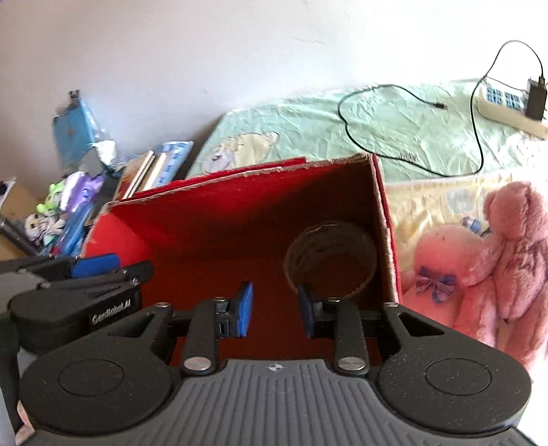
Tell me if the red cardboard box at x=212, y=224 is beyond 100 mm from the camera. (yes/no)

Yes.

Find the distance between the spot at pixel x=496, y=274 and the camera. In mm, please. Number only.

130

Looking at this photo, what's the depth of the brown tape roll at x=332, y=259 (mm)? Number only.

265

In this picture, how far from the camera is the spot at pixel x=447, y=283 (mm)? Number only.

168

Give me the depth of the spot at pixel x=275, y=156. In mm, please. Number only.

421

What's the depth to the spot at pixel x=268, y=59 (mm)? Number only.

482

